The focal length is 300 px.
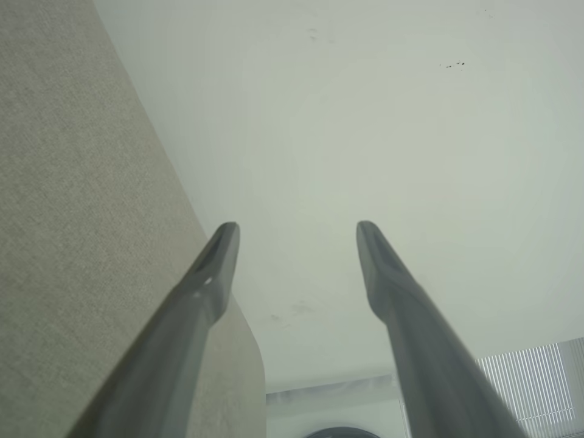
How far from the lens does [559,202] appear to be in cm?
74.9

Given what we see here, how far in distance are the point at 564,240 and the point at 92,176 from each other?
1.17 meters

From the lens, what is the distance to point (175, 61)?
1.617 ft

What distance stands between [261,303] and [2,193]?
2.524 ft

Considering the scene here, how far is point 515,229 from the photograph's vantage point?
790 millimetres

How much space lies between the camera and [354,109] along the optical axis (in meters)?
0.57

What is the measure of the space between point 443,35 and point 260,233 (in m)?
0.55

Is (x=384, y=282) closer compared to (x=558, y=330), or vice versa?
(x=384, y=282)

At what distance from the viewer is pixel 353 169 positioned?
649mm

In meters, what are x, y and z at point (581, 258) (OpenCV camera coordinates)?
(0.951, 0.131, 0.895)

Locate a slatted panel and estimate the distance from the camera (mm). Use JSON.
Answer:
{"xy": [558, 377], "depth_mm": 997}

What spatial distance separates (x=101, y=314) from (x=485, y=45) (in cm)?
69.1

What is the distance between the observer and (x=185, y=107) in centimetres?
54.1

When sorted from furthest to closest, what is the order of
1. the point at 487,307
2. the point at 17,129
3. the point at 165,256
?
the point at 487,307 → the point at 165,256 → the point at 17,129

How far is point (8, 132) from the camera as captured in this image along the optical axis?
7.15 inches

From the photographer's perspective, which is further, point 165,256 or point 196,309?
point 165,256

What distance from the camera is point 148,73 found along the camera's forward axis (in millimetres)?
500

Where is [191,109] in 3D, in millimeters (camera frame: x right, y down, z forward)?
(-184, -201, 542)
